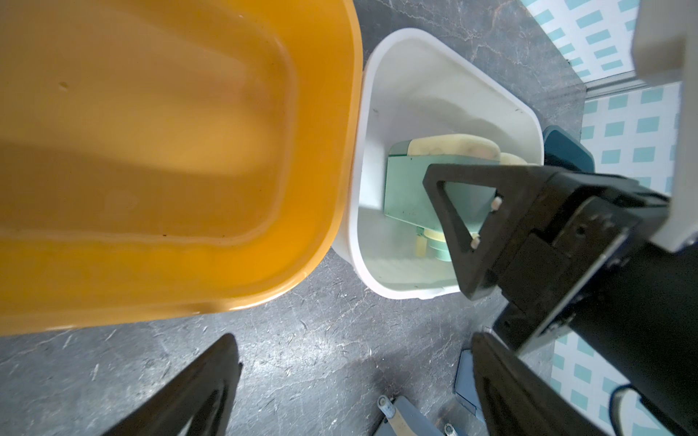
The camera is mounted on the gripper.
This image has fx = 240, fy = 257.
Depth estimate for the spot at pixel (612, 377), please.
A) 535 mm B) 362 mm C) 245 mm D) 790 mm
Answer:
A
Judging from the image, how far is the spot at pixel (331, 351) from the spot at pixel (85, 137)?
A) 736 mm B) 111 mm C) 391 mm D) 208 mm
Answer:
D
Q: distance between the spot at pixel (641, 363) and the spot at pixel (612, 377)?
A) 199 mm B) 376 mm C) 105 mm D) 712 mm
Answer:
D
